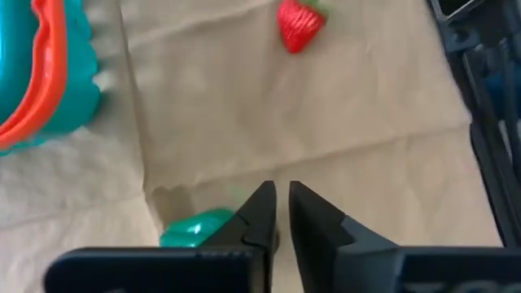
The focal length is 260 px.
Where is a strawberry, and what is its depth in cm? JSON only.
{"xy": [300, 23], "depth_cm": 17.1}
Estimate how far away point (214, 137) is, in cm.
19.6
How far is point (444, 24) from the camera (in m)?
0.180
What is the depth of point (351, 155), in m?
0.187
